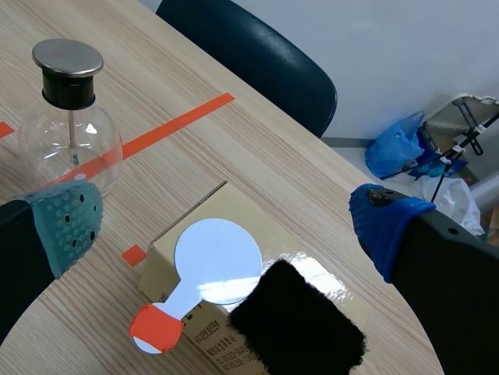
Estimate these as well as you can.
how long is the thing, the red handle
=> approx. 31 millimeters
Of the black fur cloth and the red handle, which one is farther from the camera?
=> the black fur cloth
Measure the black fur cloth near (300,323) to the red handle near (157,327), straight line.
=> approx. 100 millimeters
